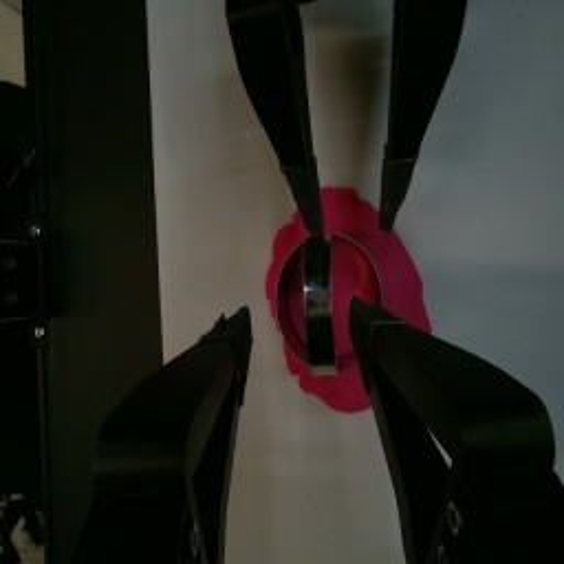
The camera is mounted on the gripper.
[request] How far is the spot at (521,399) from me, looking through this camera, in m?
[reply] Close to 0.074 metres.
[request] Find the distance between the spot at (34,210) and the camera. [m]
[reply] The spot at (34,210) sits about 0.258 metres away.
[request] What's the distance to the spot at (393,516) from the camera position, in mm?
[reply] 208 millimetres or so.
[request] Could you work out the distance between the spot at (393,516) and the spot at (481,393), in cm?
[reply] The distance is about 16.0 centimetres.
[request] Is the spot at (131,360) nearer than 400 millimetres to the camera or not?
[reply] yes
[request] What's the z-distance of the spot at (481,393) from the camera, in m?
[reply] The camera is 0.076 metres from the spot at (481,393).
